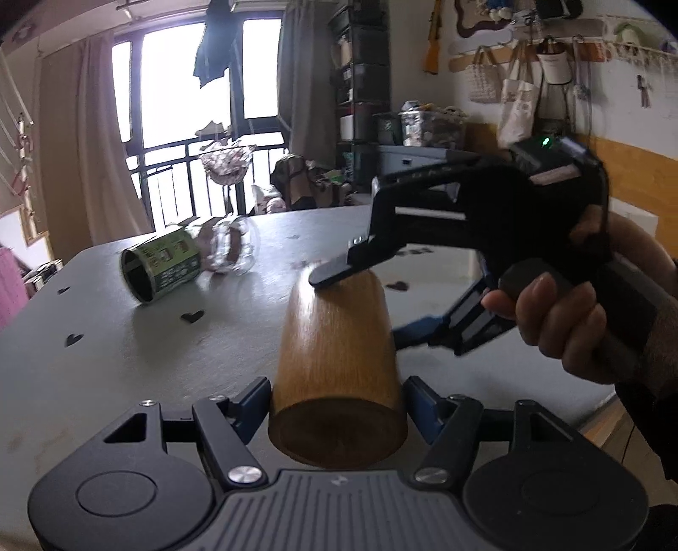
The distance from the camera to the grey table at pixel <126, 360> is 23.9 cm.
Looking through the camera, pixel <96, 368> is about 22.6 cm away.
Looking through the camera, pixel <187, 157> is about 214.5 cm away.
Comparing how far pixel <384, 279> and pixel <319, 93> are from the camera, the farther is pixel <319, 93>.
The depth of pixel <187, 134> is 207.0 cm.
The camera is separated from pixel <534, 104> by 97.4 cm.
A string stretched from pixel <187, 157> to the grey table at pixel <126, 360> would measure 250.8 cm.
